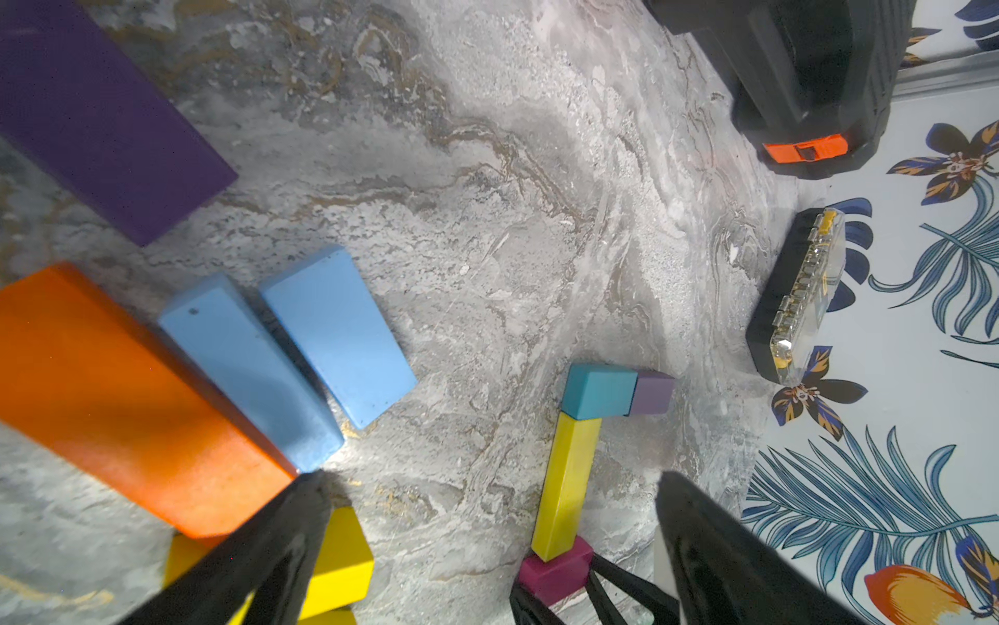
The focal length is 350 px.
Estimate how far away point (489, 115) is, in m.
0.16
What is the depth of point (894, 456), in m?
0.48
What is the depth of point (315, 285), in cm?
11.4
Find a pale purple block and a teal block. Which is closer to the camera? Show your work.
Pale purple block: pixel (651, 392), depth ≈ 26.6 cm
Teal block: pixel (599, 391), depth ≈ 22.4 cm
Depths: 22.4 < 26.6
Closer: teal block
